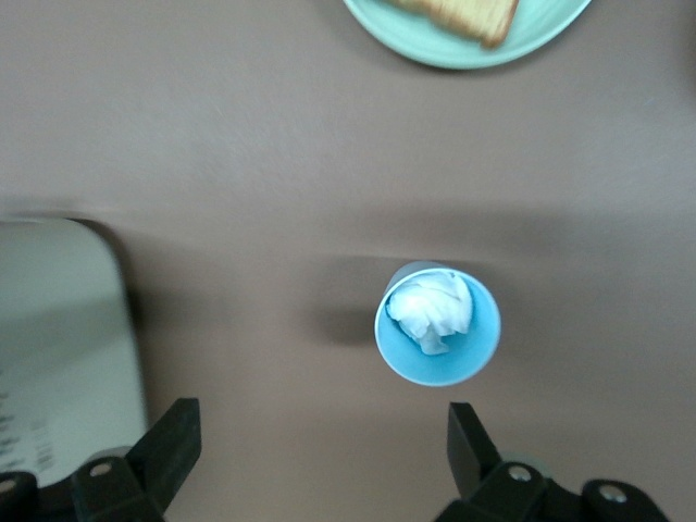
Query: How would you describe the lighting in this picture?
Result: The lighting is soft and fairly dim, with blurry shadows on the surface.
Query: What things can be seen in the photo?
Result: There is a blue cup holding a white crumpled wad, a piece of bread on a mint green plate, a pale rounded object with print on it, and two black gripper fingers.
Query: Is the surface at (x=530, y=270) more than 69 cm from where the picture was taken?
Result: Nope
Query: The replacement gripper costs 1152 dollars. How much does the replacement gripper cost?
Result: 1152 dollars
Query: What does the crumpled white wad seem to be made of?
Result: It looks like soft paper, such as tissue, or thin cloth.
